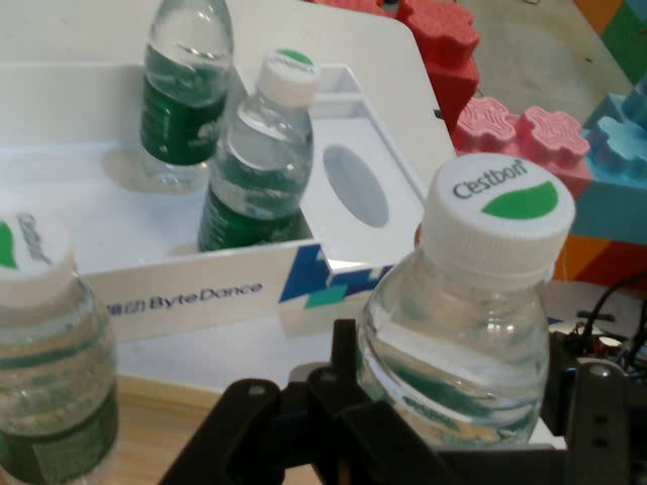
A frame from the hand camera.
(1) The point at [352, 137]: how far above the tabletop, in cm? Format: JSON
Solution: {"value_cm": 7.5}
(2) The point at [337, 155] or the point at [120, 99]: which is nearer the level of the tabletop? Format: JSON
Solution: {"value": "point at [120, 99]"}
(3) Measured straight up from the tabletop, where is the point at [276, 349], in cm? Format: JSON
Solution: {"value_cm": 0.0}
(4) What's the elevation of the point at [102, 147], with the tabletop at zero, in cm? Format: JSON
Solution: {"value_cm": 0.0}
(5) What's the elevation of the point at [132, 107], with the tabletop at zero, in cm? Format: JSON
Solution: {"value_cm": 3.9}
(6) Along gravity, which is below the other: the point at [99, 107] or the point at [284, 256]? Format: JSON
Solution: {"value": "point at [99, 107]"}
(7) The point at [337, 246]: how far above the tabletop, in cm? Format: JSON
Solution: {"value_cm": 7.4}
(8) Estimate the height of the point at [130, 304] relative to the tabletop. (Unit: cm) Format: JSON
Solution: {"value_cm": 4.3}
